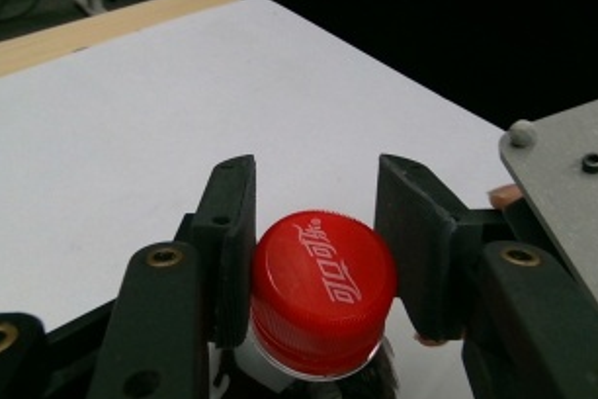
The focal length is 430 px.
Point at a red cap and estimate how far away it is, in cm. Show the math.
Location: (323, 286)
Endpoints: (320, 380), (326, 212)
Size in pixels = sqrt((326 - 320)^2 + (380 - 212)^2) = 168 px
Real size ≈ 3.4 cm
Distance = focal length * real size / size in pixels = 430 * 3.4 / 168 = 8.7 cm
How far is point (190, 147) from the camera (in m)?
0.38
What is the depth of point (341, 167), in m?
0.38
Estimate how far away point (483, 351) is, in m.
0.07
